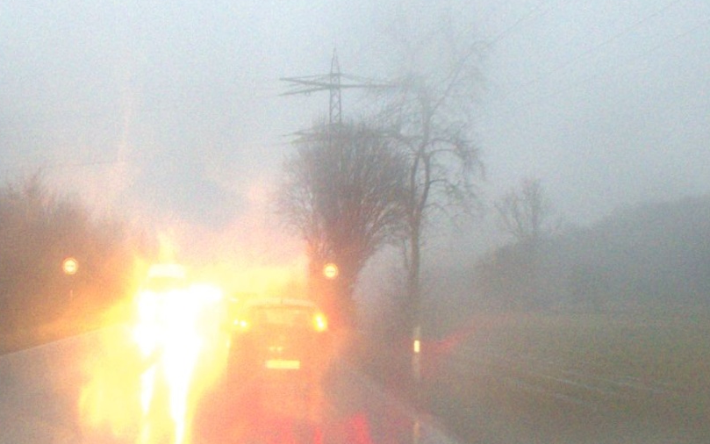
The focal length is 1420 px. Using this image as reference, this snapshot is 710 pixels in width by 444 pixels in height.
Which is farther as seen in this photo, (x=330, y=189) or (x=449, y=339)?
(x=330, y=189)

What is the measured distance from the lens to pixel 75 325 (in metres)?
56.6

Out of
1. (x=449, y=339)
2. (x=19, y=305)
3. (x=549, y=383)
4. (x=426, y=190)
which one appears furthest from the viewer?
(x=19, y=305)

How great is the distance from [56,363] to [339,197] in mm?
13038

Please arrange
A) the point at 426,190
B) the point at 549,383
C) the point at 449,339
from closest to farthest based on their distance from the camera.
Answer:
the point at 549,383 → the point at 449,339 → the point at 426,190

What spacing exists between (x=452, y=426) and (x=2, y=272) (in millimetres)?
42052

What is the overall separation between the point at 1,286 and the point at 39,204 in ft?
11.3

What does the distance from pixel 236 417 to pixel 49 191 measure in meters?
38.1

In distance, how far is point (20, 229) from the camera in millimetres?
56327

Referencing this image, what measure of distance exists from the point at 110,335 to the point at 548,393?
40.0 m

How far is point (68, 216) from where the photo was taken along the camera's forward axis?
56.7m

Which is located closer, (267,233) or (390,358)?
(390,358)

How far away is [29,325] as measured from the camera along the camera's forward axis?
184 feet

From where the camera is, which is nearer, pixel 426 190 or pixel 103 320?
pixel 426 190

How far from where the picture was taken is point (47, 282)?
185 ft

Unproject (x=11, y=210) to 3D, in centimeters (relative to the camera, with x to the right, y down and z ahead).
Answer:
(-1374, -47, 5624)

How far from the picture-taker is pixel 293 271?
188ft

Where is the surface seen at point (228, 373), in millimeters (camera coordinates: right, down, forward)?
(-1805, 2066, 20132)

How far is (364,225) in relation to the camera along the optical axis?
57.5m

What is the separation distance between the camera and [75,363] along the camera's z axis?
56.4 metres

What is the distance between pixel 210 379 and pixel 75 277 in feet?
123

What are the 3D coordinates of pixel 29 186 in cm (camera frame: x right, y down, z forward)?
(-1305, -138, 5636)

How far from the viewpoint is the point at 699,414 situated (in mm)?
32024
